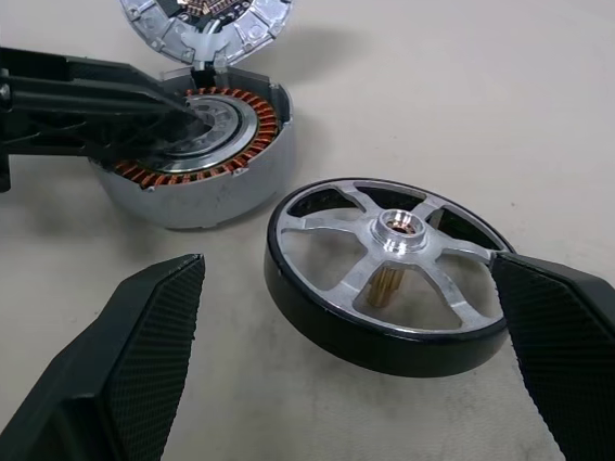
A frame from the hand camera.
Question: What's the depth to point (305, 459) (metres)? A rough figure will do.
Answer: 0.12 m.

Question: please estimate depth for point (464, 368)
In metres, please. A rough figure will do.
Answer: 0.12 m.

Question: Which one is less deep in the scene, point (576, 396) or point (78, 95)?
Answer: Point (576, 396).

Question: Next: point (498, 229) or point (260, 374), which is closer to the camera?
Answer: Point (260, 374).

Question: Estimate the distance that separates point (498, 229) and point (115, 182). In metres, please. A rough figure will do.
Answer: 0.16 m.

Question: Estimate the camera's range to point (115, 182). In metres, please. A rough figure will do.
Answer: 0.17 m.

